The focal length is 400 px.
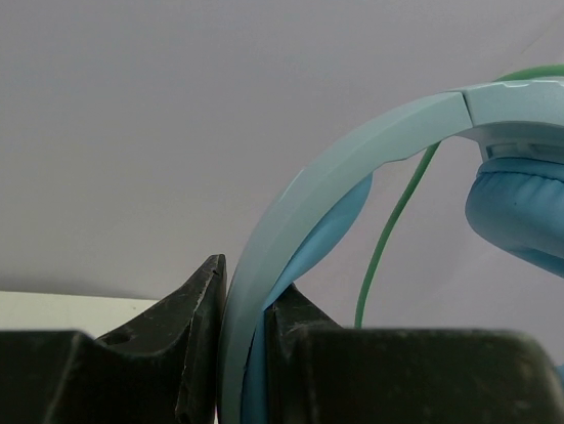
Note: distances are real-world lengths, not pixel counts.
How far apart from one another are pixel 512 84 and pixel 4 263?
0.69 metres

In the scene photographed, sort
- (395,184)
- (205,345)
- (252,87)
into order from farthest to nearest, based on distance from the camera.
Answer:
(395,184) → (252,87) → (205,345)

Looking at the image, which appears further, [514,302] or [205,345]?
[514,302]

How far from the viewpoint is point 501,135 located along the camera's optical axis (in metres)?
0.12

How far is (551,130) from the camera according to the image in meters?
0.11

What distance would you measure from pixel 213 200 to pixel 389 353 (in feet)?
2.21

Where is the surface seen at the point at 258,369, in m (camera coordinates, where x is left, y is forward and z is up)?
(0.006, 0.096, -0.038)

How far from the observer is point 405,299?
2.719ft

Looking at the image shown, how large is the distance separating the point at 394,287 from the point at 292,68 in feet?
1.65

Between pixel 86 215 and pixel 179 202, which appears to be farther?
pixel 179 202

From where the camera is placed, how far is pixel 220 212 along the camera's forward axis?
0.72 meters

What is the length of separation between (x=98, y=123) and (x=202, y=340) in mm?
492

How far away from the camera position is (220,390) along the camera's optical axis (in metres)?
0.10

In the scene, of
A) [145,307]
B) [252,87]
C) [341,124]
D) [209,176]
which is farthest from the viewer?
[145,307]

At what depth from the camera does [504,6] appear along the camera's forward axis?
2.256ft

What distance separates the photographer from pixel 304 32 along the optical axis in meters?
0.55

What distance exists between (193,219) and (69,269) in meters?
0.23

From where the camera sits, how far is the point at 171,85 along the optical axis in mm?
512

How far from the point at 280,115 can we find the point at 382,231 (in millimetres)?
393

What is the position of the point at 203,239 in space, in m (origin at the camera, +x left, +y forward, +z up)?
(0.149, 0.753, -0.051)

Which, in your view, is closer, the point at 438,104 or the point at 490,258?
the point at 438,104

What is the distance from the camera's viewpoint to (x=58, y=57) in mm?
428

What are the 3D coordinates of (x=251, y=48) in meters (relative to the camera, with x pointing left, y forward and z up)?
(0.041, 0.531, 0.215)
